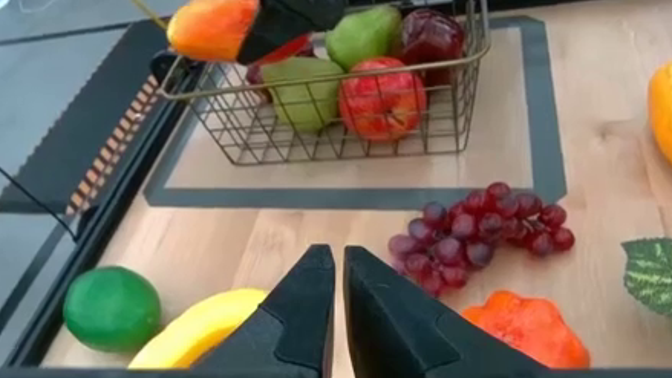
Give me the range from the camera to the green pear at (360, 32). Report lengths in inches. 20.5 in
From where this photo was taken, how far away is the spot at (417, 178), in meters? 0.463 m
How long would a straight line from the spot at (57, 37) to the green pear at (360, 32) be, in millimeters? 3321 mm
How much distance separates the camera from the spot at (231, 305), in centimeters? 37.5 cm
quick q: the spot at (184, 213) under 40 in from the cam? yes
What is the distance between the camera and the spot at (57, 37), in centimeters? 312.5 cm
